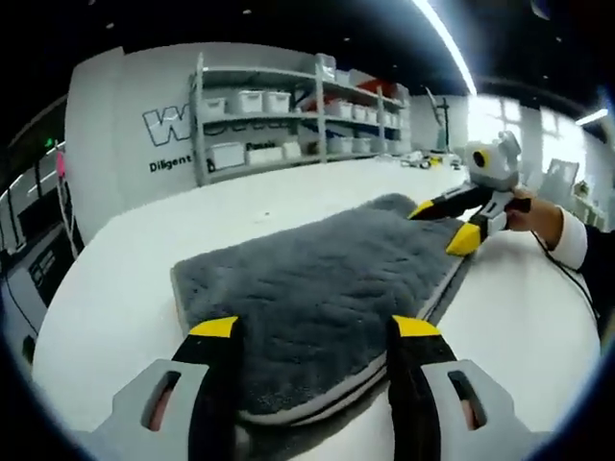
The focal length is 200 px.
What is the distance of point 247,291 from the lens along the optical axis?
0.130 meters

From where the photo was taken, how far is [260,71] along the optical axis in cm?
167.8

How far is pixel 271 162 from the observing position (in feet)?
7.570

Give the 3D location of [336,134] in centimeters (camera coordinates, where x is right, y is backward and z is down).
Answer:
(46.4, -340.9, -171.6)

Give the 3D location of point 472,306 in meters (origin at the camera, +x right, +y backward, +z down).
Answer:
(0.147, -0.133, 0.071)

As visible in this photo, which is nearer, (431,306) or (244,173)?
(431,306)

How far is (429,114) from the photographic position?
420.1 centimetres

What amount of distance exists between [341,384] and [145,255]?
0.332 metres

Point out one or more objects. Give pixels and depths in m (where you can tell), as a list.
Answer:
- folded grey plush towel (317, 268): 0.153 m
- white table (106, 297)
- white cuff (573, 241)

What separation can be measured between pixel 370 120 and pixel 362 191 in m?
3.221

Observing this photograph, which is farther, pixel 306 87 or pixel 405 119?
pixel 405 119

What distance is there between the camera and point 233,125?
2263mm

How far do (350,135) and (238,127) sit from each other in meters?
2.206

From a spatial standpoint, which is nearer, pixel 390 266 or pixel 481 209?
pixel 390 266

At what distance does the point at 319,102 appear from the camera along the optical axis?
2.214m

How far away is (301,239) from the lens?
19.1 cm

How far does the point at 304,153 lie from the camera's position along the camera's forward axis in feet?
9.988

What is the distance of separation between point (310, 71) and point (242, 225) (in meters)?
2.928
